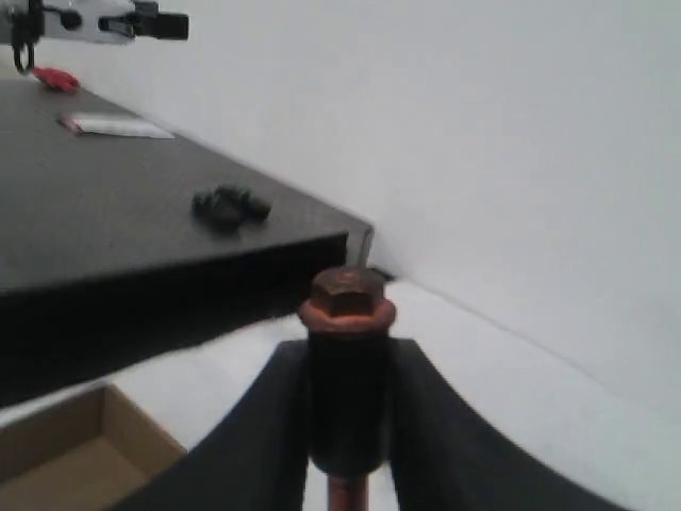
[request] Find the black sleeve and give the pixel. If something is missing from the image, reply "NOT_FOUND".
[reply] x=346, y=427
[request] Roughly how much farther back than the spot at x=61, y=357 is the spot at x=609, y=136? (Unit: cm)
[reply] About 10.0cm further away.
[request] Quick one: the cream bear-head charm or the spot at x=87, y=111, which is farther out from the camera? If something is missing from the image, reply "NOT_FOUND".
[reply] NOT_FOUND
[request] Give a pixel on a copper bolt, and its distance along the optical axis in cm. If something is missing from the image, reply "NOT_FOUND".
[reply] x=346, y=303, 10.2cm
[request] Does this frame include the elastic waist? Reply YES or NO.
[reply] NO
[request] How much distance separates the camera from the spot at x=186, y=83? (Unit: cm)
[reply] I'd say 115.1cm.
